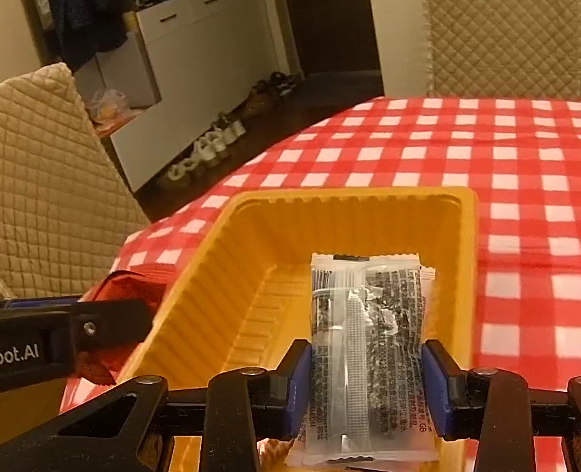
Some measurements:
What distance separates the surface at (161, 122) from the camera?
approximately 231.8 cm
What is the true 3D distance from the surface at (7, 319) to the surface at (90, 94)?
approximately 239.8 cm
Estimate the distance that separates the surface at (250, 279) and the surface at (449, 54).
approximately 98.9 cm
Find the real distance, not the image one, between the surface at (46, 143) and the surface at (536, 153).
approximately 89.4 cm
Would you say the surface at (250, 279) lies more than 90 cm from where the camera is?
no
